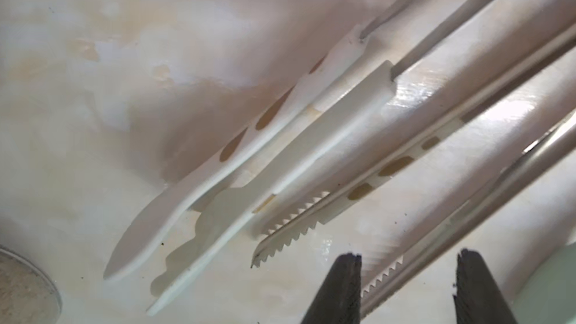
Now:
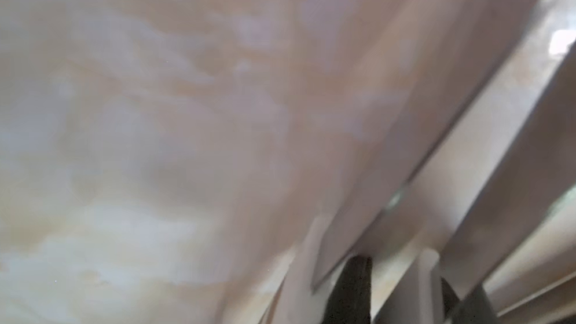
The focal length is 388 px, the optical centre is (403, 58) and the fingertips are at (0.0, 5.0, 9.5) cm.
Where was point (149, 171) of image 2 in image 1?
out of view
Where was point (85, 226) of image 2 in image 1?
[180, 18]
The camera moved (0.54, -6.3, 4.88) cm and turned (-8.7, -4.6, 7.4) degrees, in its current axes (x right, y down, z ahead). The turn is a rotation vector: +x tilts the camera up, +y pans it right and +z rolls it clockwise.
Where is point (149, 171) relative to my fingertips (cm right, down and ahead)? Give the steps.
Match in image 1: out of view, so can't triangulate
Estimated depth ≈ 8.1 cm
Right of the camera ≈ -5.3 cm
Down from the camera ≈ 2.2 cm
From the fingertips = (right, down, depth) - fingertips = (-5.3, 2.2, 8.1) - (0.0, 5.0, 9.5) = (-5.3, -2.8, -1.4) cm
Would closing now pinch that exact spot? no
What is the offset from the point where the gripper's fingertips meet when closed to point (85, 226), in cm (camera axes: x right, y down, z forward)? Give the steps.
Match in image 1: (180, 18)
Lens distortion: small
With the camera's turn undone = (180, 18) rotated by (8.7, 4.6, -7.4) degrees = (209, -13)
Disparity in y = -13 - 226 = -239 px
Pixels from centre = -13 - 58 = -71 px
Depth = (focal length * move down - pixels from centre * move ahead) / disparity = (388 * (-6.3) - (-71) * 4.88) / (-239) = (-2444.4 - (-346.48)) / (-239) = -2097.92 / (-239) = 8.8 cm
Right of the camera ≈ -7.2 cm
Down from the camera ≈ 3.6 cm
From the fingertips = (right, down, depth) - fingertips = (-7.2, 3.6, 8.8) - (0.0, 5.0, 9.5) = (-7.2, -1.4, -0.7) cm
Would closing now pinch that exact spot? no
